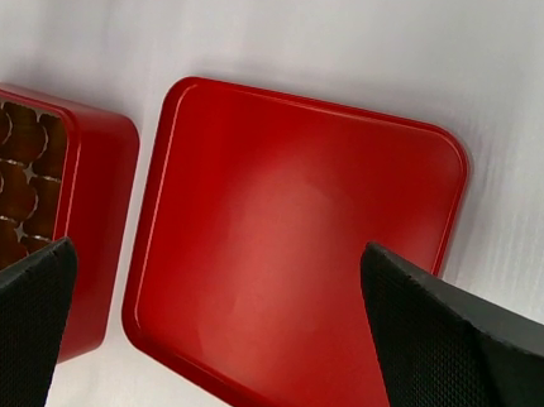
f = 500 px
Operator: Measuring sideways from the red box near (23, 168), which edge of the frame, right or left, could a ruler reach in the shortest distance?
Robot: left
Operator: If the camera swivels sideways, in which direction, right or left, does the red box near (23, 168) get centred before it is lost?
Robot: left
